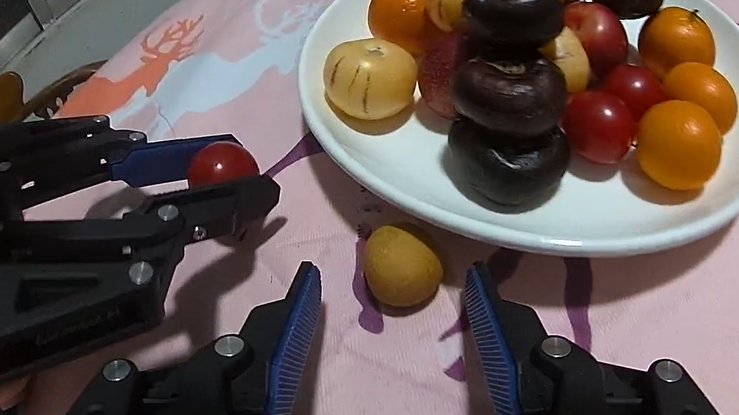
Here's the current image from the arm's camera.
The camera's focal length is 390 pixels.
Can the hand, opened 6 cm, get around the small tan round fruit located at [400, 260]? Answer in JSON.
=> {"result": true}
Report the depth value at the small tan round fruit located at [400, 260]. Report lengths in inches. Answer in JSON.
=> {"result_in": 4.9}
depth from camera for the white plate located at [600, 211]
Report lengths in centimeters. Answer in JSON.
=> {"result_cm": 13.6}
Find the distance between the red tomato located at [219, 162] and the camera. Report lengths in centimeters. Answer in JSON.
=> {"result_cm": 14.1}
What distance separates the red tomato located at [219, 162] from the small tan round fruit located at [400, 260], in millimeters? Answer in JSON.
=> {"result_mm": 78}
